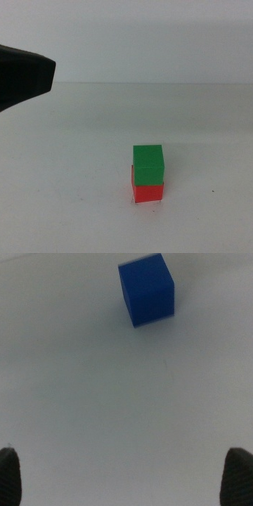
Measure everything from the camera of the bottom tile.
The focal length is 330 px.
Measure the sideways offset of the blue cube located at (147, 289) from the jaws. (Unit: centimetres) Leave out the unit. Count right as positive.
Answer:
+4.0
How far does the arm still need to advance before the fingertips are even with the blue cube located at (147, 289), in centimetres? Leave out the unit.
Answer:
27.1
